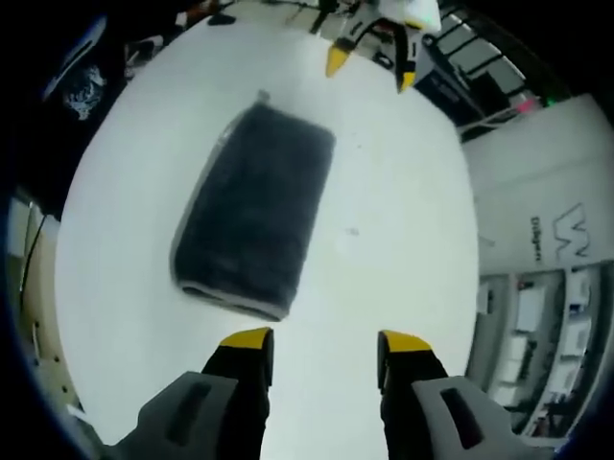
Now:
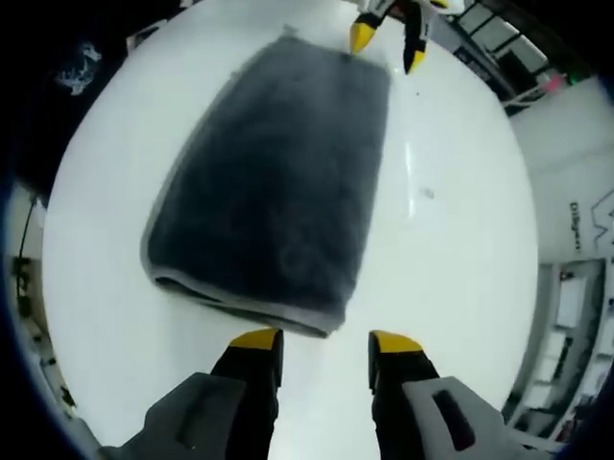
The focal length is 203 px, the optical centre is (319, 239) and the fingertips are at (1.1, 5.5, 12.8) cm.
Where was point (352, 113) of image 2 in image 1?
[302, 178]
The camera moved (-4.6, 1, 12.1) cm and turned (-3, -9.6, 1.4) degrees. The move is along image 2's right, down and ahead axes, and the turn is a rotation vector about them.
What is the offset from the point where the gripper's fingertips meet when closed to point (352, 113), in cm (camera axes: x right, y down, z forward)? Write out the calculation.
Match in image 1: (302, 178)
Lens distortion: too large to triangulate
Depth ≈ 18.5 cm
Right of the camera ≈ 3.6 cm
Down from the camera ≈ -13.4 cm
From the fingertips = (right, down, depth) - fingertips = (3.6, -13.4, 18.5) - (1.1, 5.5, 12.8) = (2.5, -18.9, 5.7) cm
Between the fingers? no
